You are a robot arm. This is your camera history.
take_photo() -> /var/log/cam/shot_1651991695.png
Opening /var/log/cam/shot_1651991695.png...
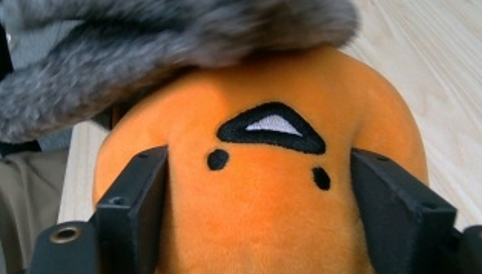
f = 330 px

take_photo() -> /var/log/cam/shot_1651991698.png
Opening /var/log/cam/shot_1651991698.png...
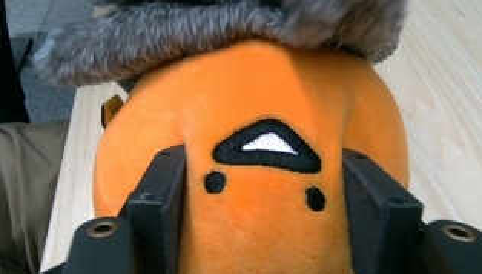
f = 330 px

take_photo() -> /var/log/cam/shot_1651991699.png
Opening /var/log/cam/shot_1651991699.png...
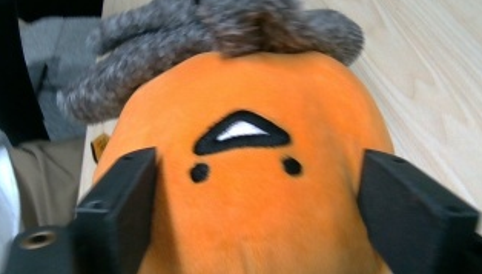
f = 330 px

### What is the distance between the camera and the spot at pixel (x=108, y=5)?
approximately 13.8 inches

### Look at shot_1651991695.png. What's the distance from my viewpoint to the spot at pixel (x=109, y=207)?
approximately 2.6 inches

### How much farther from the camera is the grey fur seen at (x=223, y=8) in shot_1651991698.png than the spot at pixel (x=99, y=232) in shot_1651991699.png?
2.1 inches

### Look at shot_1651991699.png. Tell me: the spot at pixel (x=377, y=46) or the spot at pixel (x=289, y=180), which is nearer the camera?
the spot at pixel (x=289, y=180)

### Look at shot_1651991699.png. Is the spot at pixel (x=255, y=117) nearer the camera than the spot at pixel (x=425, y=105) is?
yes

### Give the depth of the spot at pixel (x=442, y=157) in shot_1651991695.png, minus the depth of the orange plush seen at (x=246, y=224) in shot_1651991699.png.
4.8 inches

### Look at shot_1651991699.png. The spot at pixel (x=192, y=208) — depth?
approximately 3.3 inches

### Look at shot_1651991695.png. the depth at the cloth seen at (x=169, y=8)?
approximately 3.7 inches

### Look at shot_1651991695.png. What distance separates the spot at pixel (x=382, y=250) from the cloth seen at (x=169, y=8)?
approximately 3.3 inches

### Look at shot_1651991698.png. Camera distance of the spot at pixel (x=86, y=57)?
approximately 4.7 inches

